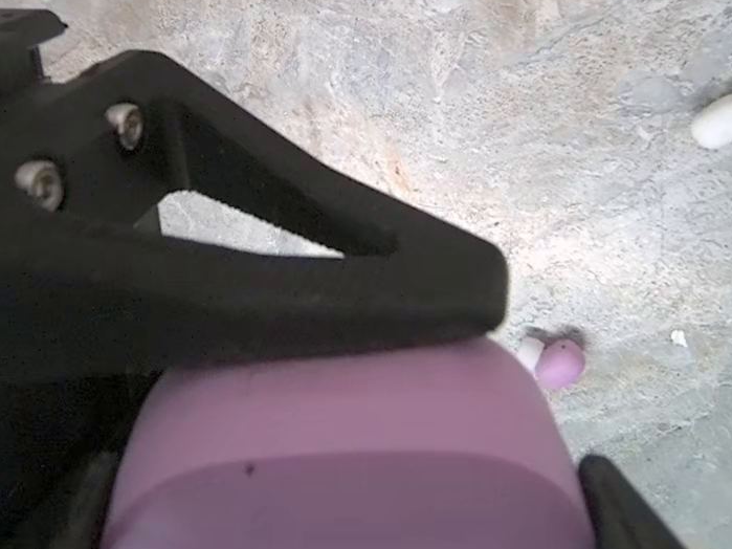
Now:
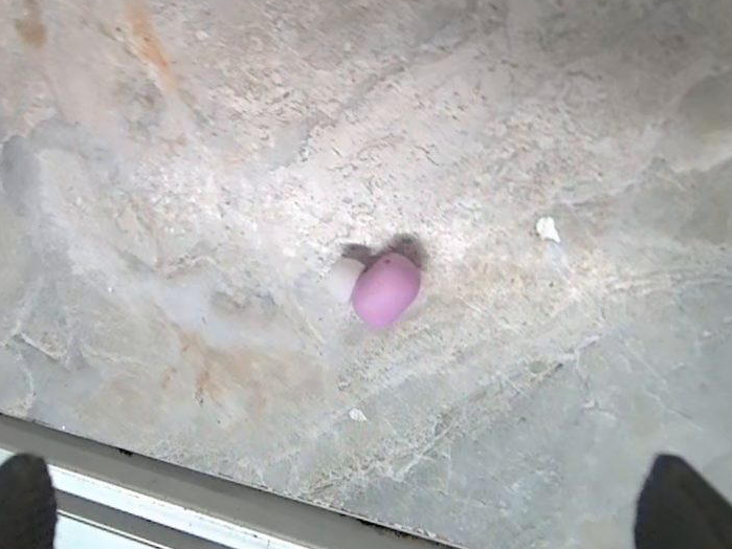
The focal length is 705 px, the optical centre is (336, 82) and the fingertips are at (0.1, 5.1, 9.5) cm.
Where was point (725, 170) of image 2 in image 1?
out of view
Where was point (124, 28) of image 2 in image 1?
[380, 163]
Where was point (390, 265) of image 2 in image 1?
[564, 348]
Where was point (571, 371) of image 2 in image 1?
[687, 432]
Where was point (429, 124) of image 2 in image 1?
[599, 257]
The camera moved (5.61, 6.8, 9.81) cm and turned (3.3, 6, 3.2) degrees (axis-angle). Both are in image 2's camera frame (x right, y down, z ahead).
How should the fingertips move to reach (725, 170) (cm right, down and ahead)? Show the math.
Match in image 1: out of view, so can't triangulate
Depth by eye ≈ 17.9 cm
Right of the camera = (x − centre x) × depth ÷ focal length = (725 − 336) × 17.9 ÷ 705 = 9.9 cm
Down from the camera = (y − centre y) × depth ÷ focal length = (170 − 82) × 17.9 ÷ 705 = 2.2 cm
Offset = (right, down, depth) − fingertips = (9.9, 2.2, 17.9) − (0.1, 5.1, 9.5) = (9.8, -2.9, 8.4) cm
Between the fingers? no
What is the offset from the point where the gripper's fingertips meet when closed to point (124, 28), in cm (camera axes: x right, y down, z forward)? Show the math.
Match in image 1: (380, 163)
Lens distortion: small
Corrected for the turn = (380, 163) rotated by (-3.3, -6, -3.2) degrees = (312, 204)
Disparity in x = 312 − 124 = 188 px
Pixels from centre = 312 − 336 = -24 px
Depth = (focal length × move right − pixels from centre × move ahead) ÷ disparity = (705 × 5.61 − (-24) × 9.81) ÷ 188 = (3955.05 − (-235.44)) ÷ 188 = 4190.49 ÷ 188 = 22.3 cm
Right of the camera = (x − centre x) × depth ÷ focal length = (124 − 336) × 22.3 ÷ 705 = -6.7 cm
Down from the camera = (y − centre y) × depth ÷ focal length = (28 − 82) × 22.3 ÷ 705 = -1.7 cm
Offset = (right, down, depth) − fingertips = (-6.7, -1.7, 22.3) − (0.1, 5.1, 9.5) = (-6.8, -6.8, 12.8) cm
Between the fingers? no
